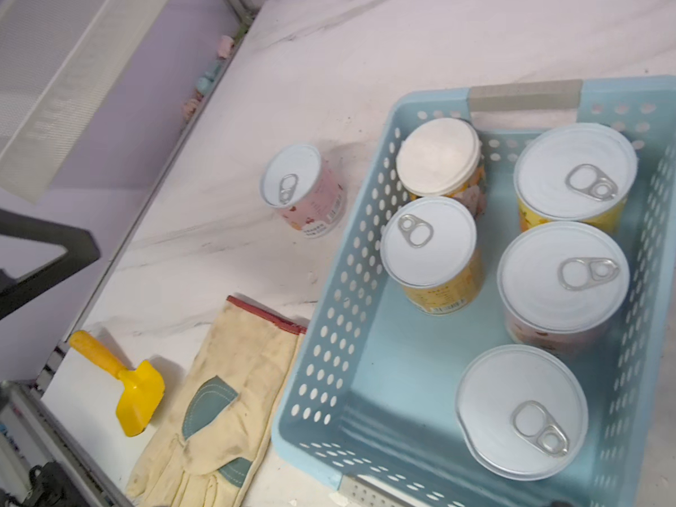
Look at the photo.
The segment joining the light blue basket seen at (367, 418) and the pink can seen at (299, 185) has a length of 22.2 cm.
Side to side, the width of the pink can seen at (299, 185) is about 9.2 cm.
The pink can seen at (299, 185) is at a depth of 38.5 cm.
